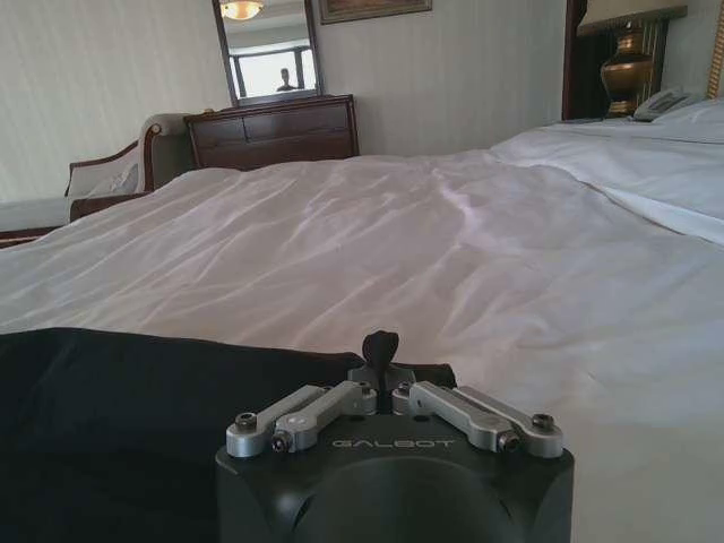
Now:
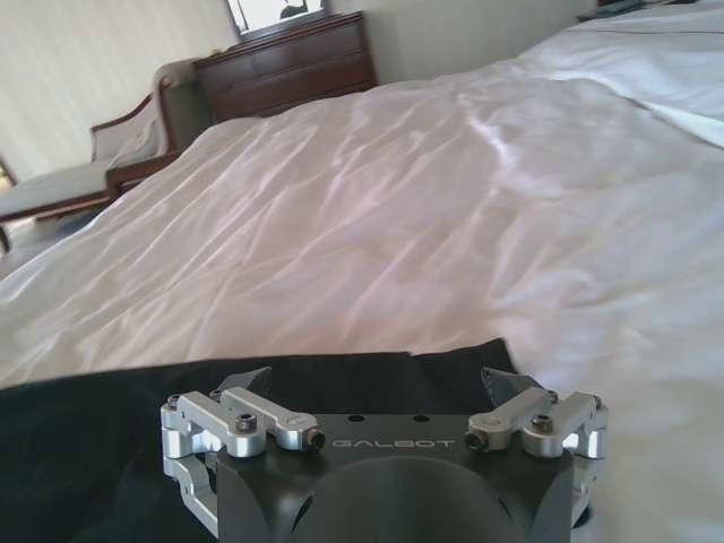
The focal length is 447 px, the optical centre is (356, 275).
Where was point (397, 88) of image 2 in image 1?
[376, 159]
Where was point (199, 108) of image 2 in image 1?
[183, 158]
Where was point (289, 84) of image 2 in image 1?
[274, 149]
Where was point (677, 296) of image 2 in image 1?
[629, 346]
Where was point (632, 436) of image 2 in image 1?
[583, 477]
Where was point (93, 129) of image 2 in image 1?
[71, 165]
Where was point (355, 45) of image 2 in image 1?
[342, 123]
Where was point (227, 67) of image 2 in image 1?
[217, 125]
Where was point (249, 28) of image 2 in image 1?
[245, 96]
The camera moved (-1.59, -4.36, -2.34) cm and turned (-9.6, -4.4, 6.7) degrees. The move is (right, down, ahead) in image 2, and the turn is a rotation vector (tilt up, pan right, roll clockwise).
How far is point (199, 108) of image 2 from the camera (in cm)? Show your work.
In image 1: (183, 158)
Lens distortion: small
Corrected for the turn = (183, 158) rotated by (9.6, 4.4, -6.7) degrees = (196, 99)
Shift in y = 99 - 108 = -9 px, too small to triangulate
Depth by eye ≈ 320.2 cm
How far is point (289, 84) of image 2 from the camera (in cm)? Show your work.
In image 1: (274, 149)
Lens distortion: small
Corrected for the turn = (274, 149) rotated by (9.6, 4.4, -6.7) degrees = (286, 75)
Shift in y = 75 - 84 = -9 px, too small to triangulate
Depth by eye ≈ 292.8 cm
